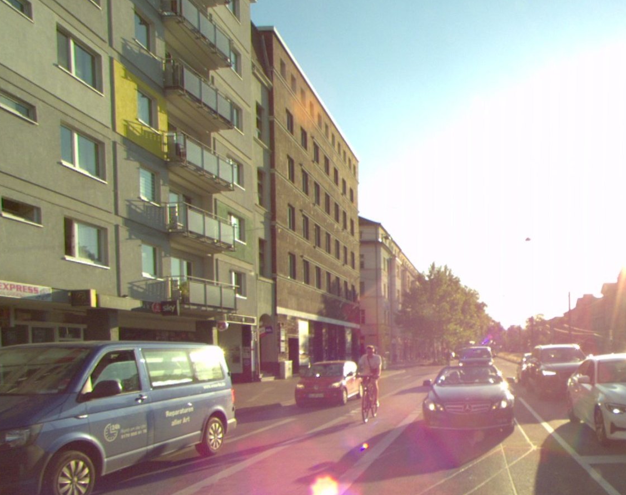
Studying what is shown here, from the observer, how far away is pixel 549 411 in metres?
12.2

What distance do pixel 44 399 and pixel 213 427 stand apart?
299cm

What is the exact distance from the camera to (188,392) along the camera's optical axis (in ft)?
27.4

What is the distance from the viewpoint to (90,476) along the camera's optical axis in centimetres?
642

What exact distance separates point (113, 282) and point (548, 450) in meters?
16.1

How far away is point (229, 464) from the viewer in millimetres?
8588

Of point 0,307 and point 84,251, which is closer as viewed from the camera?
point 0,307

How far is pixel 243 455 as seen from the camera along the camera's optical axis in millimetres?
9152

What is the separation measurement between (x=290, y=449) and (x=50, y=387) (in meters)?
3.81

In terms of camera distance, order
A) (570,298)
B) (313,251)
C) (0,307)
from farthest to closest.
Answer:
(570,298) → (313,251) → (0,307)

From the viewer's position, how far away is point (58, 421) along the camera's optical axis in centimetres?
621

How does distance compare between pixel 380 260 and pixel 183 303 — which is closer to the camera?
pixel 183 303

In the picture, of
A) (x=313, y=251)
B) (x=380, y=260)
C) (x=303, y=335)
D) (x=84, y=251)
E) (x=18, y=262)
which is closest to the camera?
(x=18, y=262)

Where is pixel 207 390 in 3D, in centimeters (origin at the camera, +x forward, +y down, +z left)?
(914, 243, 172)

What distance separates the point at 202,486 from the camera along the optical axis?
283 inches

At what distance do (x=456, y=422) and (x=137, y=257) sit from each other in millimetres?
14863

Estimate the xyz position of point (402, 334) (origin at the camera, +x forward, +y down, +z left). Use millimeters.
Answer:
(71141, 11871, -12684)

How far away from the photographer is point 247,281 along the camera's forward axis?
28.5 meters

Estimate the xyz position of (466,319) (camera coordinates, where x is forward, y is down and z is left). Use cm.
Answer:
(7075, 971, -2211)

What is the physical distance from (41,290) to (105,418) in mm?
11219

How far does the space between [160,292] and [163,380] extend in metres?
13.6

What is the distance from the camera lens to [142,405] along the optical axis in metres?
7.38

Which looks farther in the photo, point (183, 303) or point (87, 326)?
point (183, 303)
